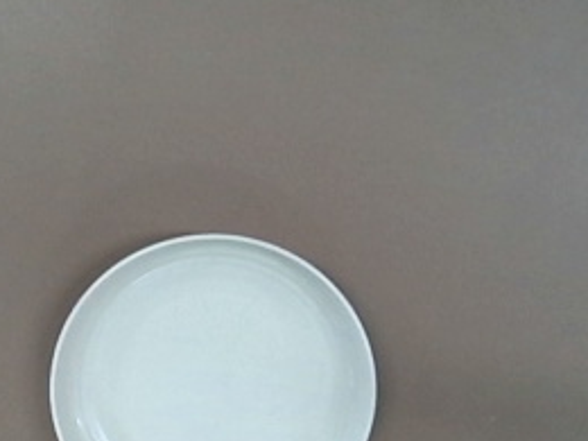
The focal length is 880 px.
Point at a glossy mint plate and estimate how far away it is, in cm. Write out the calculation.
Location: (213, 376)
Edge pixels: (50, 390), (374, 390)
Size in the image = 374 - 50 = 324 px
Real size ≈ 19.8 cm
Depth = focal length * real size / size in the image = 880 * 19.8 / 324 = 53.8 cm
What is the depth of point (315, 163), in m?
0.52
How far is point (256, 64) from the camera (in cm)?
50.6
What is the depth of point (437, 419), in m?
0.56
